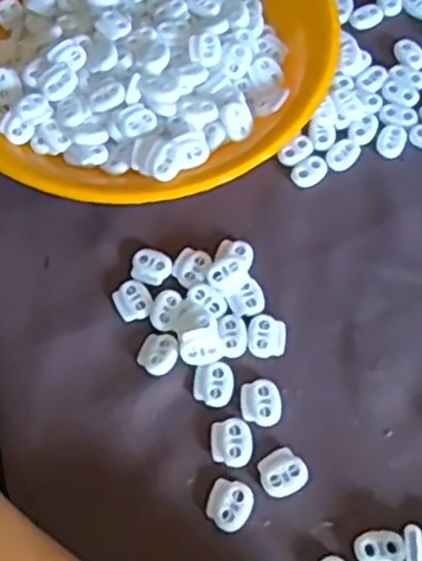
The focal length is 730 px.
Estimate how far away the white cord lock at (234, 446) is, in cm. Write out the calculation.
Opposite edges: (232, 417), (232, 468)
Real span: about 2.5 cm
Span in pixels = 468 - 417 = 51 px
Depth = focal length * real span / span in pixels = 730 * 2.5 / 51 = 35.8 cm
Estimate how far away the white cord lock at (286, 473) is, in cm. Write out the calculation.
Opposite edges: (260, 484), (304, 462)
Real span: about 2.4 cm
Span in pixels = sqrt((304 - 260)^2 + (484 - 462)^2) = 49 px
Depth = focal length * real span / span in pixels = 730 * 2.4 / 49 = 35.8 cm
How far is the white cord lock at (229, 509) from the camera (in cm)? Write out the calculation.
Opposite edges: (227, 479), (227, 533)
Real span: about 2.6 cm
Span in pixels = 533 - 479 = 54 px
Depth = focal length * real span / span in pixels = 730 * 2.6 / 54 = 35.1 cm
